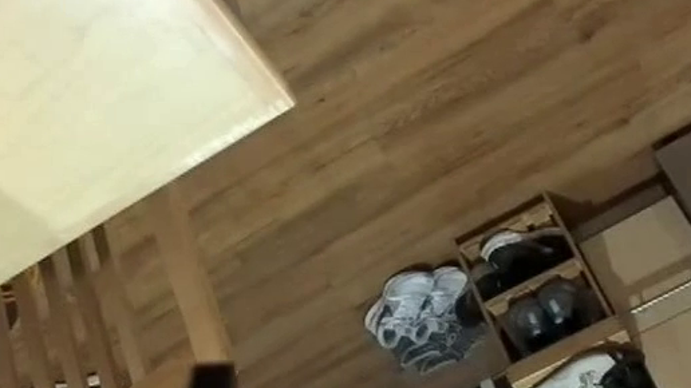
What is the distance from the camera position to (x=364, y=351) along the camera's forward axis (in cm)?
264.1

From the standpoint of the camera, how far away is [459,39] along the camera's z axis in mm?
2000

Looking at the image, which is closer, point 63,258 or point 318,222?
point 63,258

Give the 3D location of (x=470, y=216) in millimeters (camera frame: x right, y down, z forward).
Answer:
(300, 56, 2372)

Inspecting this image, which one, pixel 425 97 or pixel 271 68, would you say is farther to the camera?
pixel 425 97

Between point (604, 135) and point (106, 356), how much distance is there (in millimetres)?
1488

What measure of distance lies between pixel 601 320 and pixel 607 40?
23.74 inches

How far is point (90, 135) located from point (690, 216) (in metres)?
1.693

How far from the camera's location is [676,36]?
2160mm

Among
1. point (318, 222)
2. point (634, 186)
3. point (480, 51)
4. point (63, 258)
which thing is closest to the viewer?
point (63, 258)

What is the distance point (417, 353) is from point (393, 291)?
0.228m

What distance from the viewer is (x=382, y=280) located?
2.450 m

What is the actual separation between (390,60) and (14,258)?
1147mm

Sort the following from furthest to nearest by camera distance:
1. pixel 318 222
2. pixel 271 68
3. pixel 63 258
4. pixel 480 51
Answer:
pixel 318 222 → pixel 480 51 → pixel 63 258 → pixel 271 68

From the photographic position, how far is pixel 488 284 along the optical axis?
234.1 centimetres

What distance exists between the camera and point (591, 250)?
2.377 metres

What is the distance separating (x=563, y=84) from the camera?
2166 millimetres

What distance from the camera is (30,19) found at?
79.6cm

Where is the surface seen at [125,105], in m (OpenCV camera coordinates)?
(-0.195, -0.077, 0.880)

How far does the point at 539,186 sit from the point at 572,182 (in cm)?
8.6

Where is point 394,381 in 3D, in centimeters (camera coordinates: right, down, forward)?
(14.1, 54.3, 278.9)

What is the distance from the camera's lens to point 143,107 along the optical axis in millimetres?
888

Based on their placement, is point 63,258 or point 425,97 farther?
point 425,97
